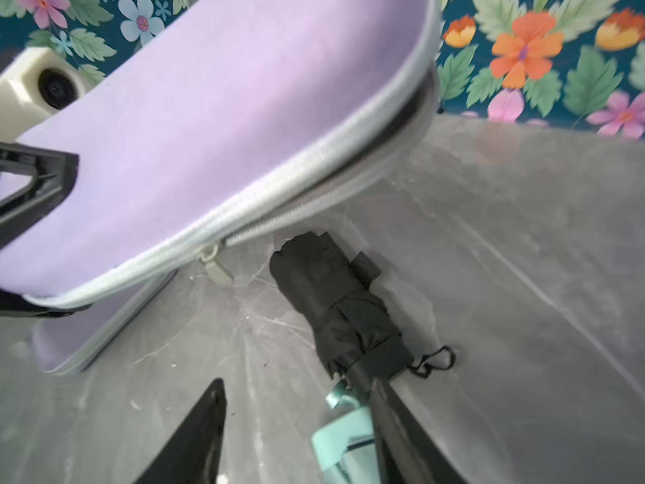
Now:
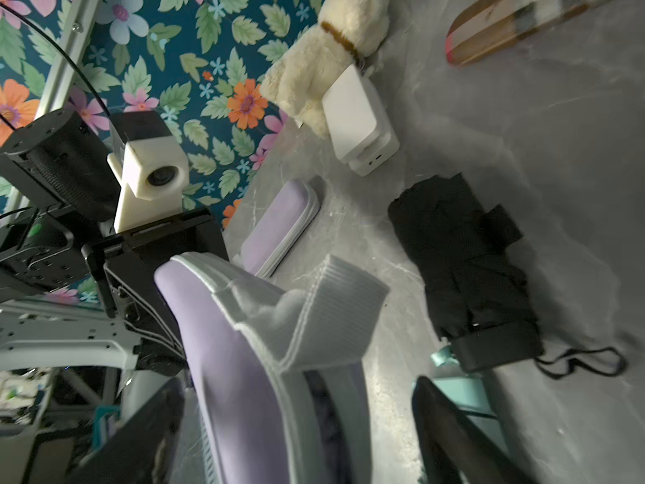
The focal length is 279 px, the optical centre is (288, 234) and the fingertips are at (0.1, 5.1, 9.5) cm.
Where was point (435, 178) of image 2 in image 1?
[310, 233]
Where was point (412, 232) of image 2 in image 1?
[298, 276]
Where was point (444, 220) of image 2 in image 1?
[322, 265]
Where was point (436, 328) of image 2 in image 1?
[329, 365]
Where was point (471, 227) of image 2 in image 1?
[344, 270]
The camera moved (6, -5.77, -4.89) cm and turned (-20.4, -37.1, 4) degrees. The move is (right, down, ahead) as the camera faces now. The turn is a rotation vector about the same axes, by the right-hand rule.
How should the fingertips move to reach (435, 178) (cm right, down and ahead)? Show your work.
Match in image 1: (310, 233)
Lens distortion: small
Corrected for the turn = (310, 233) rotated by (20.4, 37.1, -4) degrees = (547, 94)
Parallax in x = 547 - 435 = 112 px
Pixels from centre = 547 - 288 = 259 px
Depth = (focal length * move right - pixels from centre * move ahead) / parallax = (279 * 6 - 259 * (-4.89)) / 112 = (1674 - (-1266.51)) / 112 = 2940.51 / 112 = 26.3 cm
Right of the camera: about 13.8 cm
Down from the camera: about -4.8 cm
Offset = (right, down, depth) - fingertips = (13.8, -4.8, 26.3) - (0.1, 5.1, 9.5) = (13.7, -9.9, 16.8) cm
Between the fingers? no
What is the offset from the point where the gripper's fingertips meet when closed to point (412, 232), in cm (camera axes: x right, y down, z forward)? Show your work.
Match in image 1: (298, 276)
Lens distortion: small
Corrected for the turn = (298, 276) rotated by (20.4, 37.1, -4) degrees = (519, 160)
Parallax in x = 519 - 412 = 107 px
Pixels from centre = 519 - 288 = 231 px
Depth = (focal length * move right - pixels from centre * move ahead) / parallax = (279 * 6 - 231 * (-4.89)) / 107 = (1674 - (-1129.59)) / 107 = 2803.59 / 107 = 26.2 cm
Right of the camera: about 11.5 cm
Down from the camera: about -0.1 cm
Offset = (right, down, depth) - fingertips = (11.5, -0.1, 26.2) - (0.1, 5.1, 9.5) = (11.4, -5.2, 16.7) cm
Between the fingers? no
